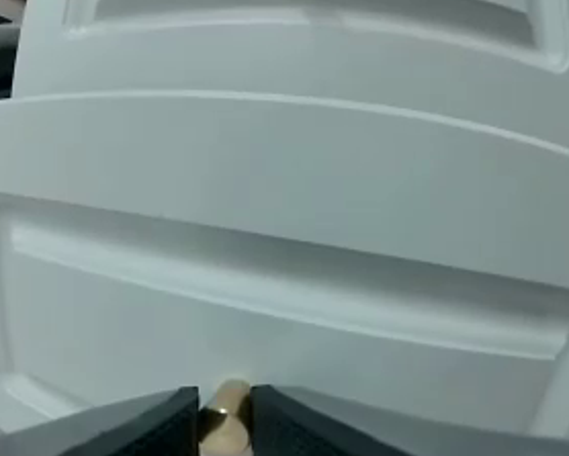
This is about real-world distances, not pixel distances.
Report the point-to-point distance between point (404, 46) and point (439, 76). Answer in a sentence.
The distance is about 2cm.
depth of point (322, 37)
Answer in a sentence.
Its depth is about 14cm.
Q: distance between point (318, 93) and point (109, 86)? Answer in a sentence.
I'd say 11cm.
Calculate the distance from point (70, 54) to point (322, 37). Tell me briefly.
approx 15cm
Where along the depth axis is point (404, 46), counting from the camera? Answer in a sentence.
The depth is 13cm.
